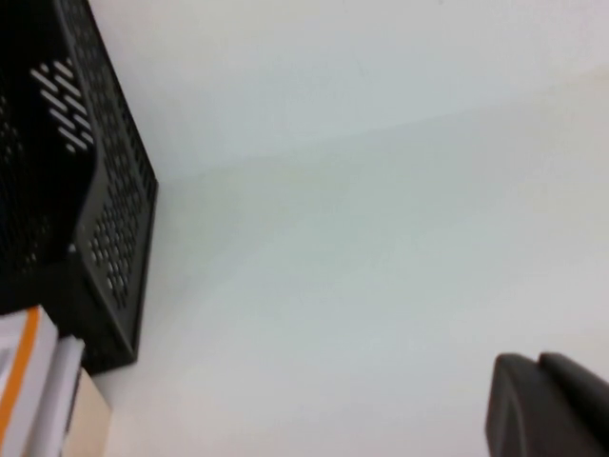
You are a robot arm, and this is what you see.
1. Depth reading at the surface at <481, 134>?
From the lens, the surface at <481, 134> is about 55.4 cm away.
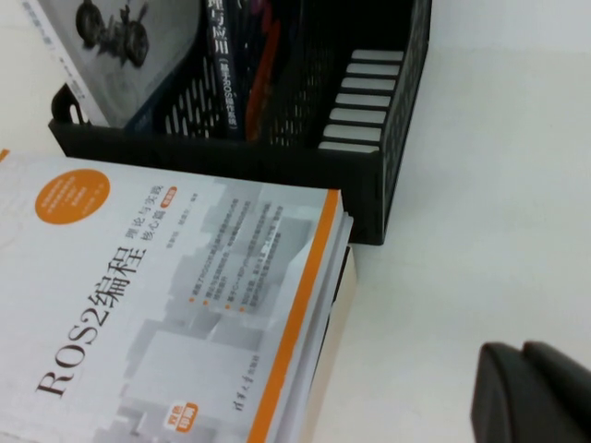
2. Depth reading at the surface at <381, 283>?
From the lens, the surface at <381, 283> is about 40.3 cm away.
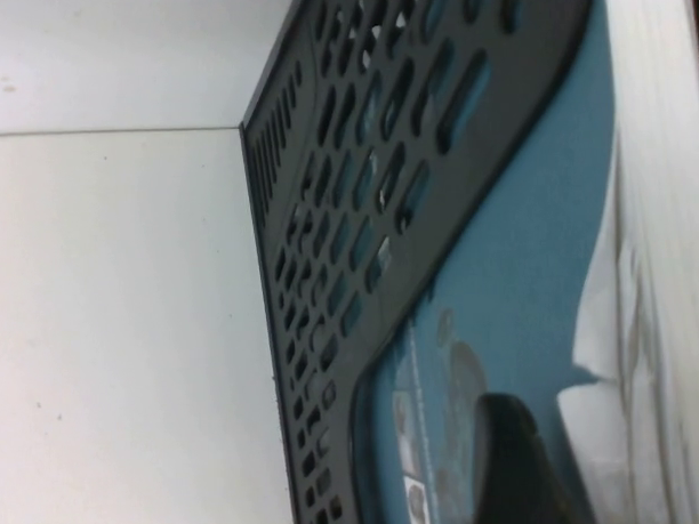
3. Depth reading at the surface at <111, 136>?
From the lens, the surface at <111, 136> is about 37.0 cm away.
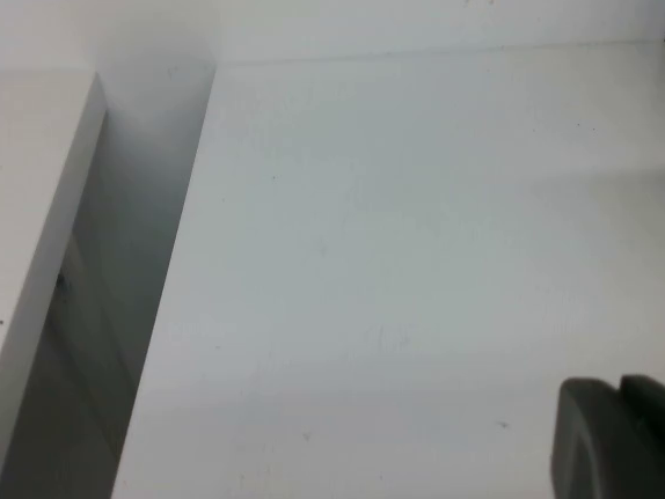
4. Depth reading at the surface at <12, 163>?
From the lens, the surface at <12, 163> is about 46.6 cm away.
